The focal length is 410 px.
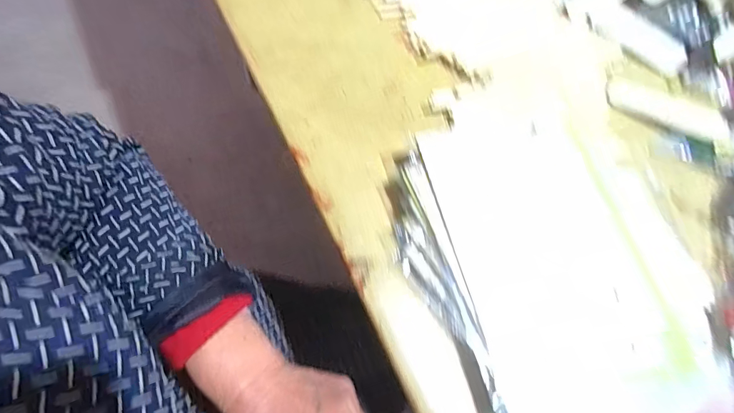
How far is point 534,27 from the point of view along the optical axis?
1.351 ft

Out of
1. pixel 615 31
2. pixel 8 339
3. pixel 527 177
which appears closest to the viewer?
pixel 8 339

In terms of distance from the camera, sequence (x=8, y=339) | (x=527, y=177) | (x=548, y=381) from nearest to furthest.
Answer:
1. (x=8, y=339)
2. (x=548, y=381)
3. (x=527, y=177)

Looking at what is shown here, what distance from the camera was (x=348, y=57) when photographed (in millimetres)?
395

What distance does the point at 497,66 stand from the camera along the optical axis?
0.391 meters

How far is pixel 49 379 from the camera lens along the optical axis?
15.2 cm

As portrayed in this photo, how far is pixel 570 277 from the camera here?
30.5cm

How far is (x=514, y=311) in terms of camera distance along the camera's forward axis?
1.018 ft

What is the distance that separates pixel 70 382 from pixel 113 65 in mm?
1398

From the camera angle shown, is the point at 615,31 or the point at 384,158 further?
the point at 615,31

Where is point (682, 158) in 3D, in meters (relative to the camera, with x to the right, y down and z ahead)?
(0.288, -0.044, 0.375)

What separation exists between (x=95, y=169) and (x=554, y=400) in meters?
0.357

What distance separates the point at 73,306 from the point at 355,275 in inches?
7.18

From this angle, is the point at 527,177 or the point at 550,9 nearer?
the point at 527,177

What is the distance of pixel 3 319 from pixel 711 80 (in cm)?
55.9

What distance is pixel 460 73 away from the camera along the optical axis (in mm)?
390

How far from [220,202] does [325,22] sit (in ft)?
2.628

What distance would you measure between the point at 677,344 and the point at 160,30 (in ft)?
4.815

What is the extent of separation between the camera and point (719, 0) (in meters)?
0.398

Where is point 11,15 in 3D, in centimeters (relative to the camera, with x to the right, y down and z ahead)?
(-111.4, -59.9, 123.3)

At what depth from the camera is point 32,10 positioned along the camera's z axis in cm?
125.0

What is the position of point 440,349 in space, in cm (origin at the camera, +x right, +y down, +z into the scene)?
(5.3, 10.4, 30.0)
